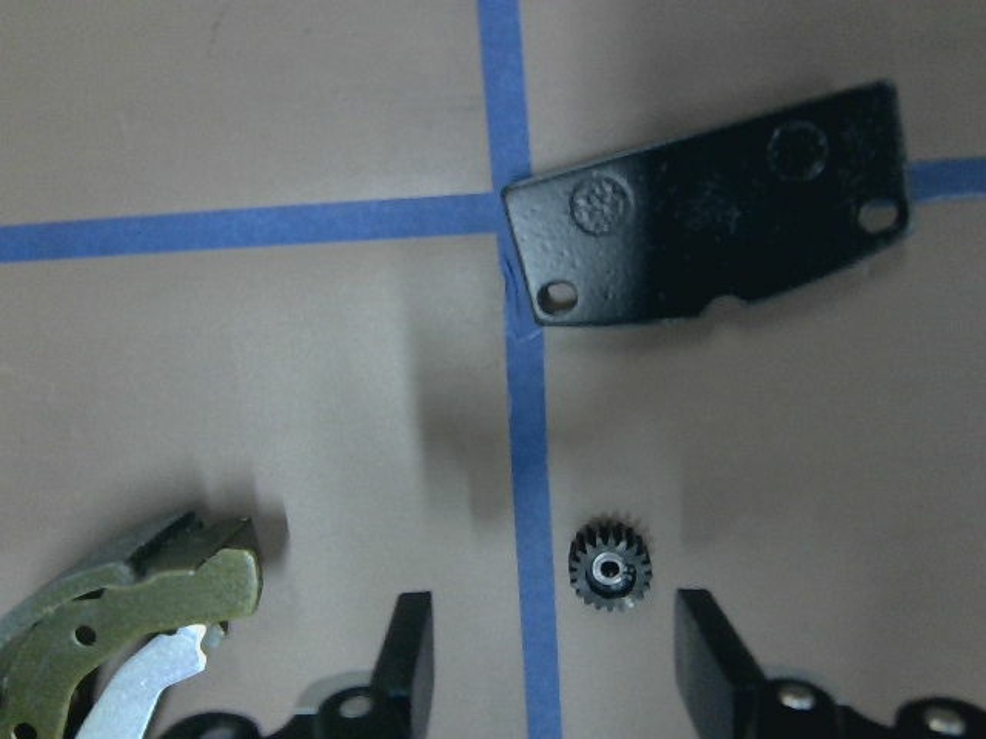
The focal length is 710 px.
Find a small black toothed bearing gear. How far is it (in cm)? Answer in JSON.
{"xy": [610, 570], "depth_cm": 18.9}
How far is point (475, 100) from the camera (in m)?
0.173
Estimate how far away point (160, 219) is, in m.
0.187
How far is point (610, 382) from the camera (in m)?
0.185
